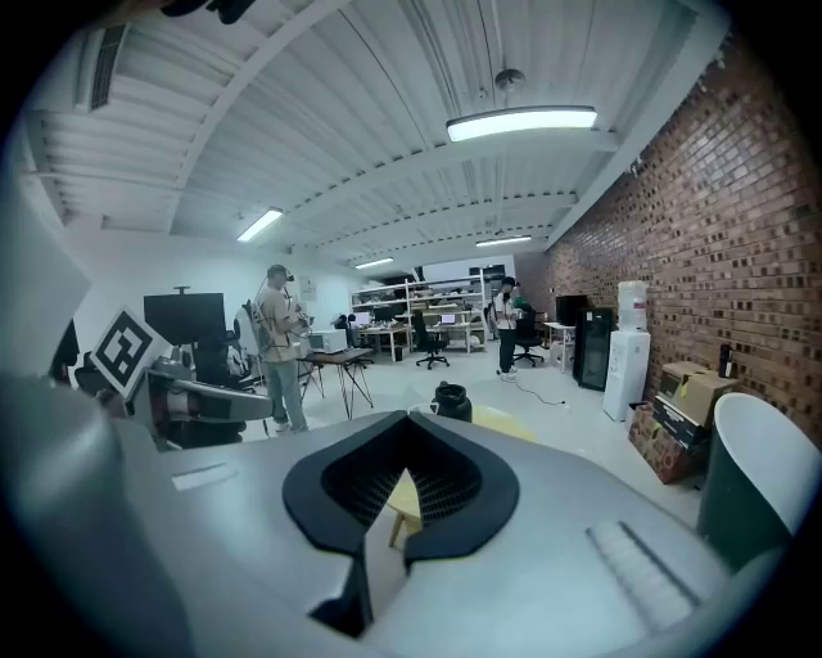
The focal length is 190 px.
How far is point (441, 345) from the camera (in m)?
3.823
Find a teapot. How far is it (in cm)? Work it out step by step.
Location: (450, 400)
Endpoints: (434, 396), (472, 405)
Span in pixels = √((472 - 434)² + (405 - 396)²) = 39 px
Physical span ≈ 11.5 cm
Distance = focal length × physical span / span in pixels = 190 × 11.5 / 39 = 56.0 cm
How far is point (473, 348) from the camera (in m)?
4.764
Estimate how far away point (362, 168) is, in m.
1.975
